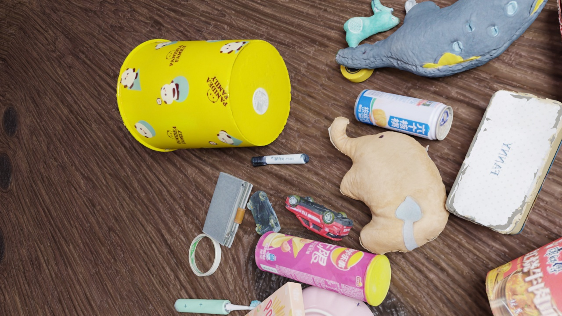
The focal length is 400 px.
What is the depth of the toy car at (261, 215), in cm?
73.9
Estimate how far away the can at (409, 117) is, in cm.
59.8
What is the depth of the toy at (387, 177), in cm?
58.3
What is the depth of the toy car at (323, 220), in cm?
65.7
